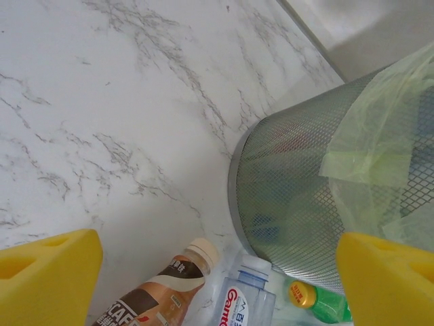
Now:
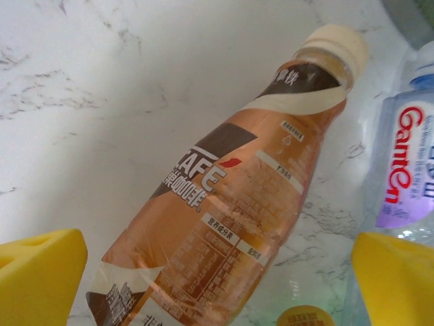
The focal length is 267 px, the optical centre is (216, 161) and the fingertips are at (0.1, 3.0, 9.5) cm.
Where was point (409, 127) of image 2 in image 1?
[231, 299]
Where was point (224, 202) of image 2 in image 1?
out of view
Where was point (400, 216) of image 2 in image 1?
out of view
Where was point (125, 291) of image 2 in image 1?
out of view
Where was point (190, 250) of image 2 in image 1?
out of view
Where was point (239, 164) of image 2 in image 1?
[147, 320]
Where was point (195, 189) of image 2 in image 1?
out of view
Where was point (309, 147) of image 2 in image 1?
[182, 310]
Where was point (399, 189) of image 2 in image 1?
out of view
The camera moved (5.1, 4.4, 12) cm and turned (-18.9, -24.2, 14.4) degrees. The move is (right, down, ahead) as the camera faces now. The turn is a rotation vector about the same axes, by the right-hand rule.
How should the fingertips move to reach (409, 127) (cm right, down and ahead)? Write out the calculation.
Same point in image 1: (231, 299)
Lens distortion: small
With the camera's turn undone = (231, 299) rotated by (18.9, 24.2, -14.4) degrees = (371, 189)
Parallax in y = 189 - 127 = 62 px
Pixels from centre = 189 - 161 = 28 px
Depth = (focal length * move down - pixels from centre * move ahead) / parallax = (267 * 4.4 - 28 * 12) / 62 = (1174.8 - 336) / 62 = 838.8 / 62 = 13.5 cm
Right of the camera: about 9.9 cm
Down from the camera: about -1.8 cm
From the fingertips = (right, down, depth) - fingertips = (9.9, -1.8, 13.5) - (0.1, 3.0, 9.5) = (9.8, -4.8, 4.0) cm
Is that point where the fingertips would close? no
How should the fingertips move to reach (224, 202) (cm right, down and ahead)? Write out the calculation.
Same point in image 1: out of view, so can't triangulate
Estimated depth: about 9.4 cm
Right of the camera = (x - centre x) * depth / focal length = (224 - 216) * 9.4 / 267 = 0.3 cm
Down from the camera = (y - centre y) * depth / focal length = (202 - 161) * 9.4 / 267 = 1.4 cm
From the fingertips = (right, down, depth) - fingertips = (0.3, 1.4, 9.4) - (0.1, 3.0, 9.5) = (0.2, -1.6, -0.1) cm
Is that point where the fingertips would close? maybe
